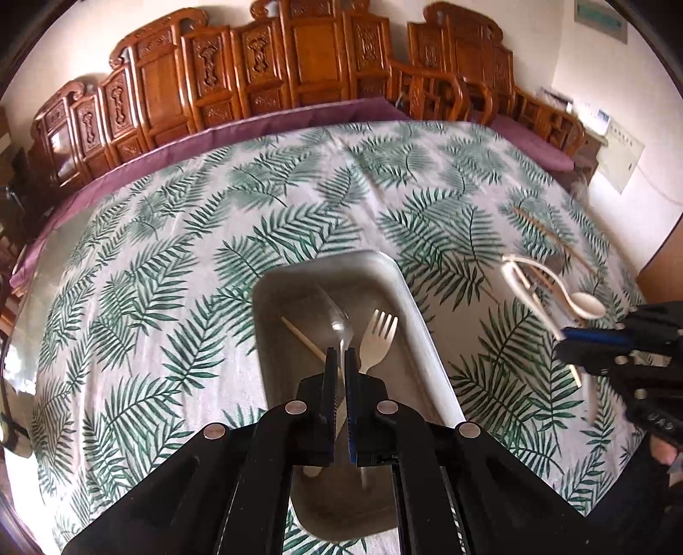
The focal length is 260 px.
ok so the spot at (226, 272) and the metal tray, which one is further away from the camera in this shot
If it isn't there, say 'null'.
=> the spot at (226, 272)
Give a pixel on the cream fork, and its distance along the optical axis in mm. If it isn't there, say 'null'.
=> (378, 337), 225 mm
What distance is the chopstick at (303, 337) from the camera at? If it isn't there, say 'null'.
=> 228 mm
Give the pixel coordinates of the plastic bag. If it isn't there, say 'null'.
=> null
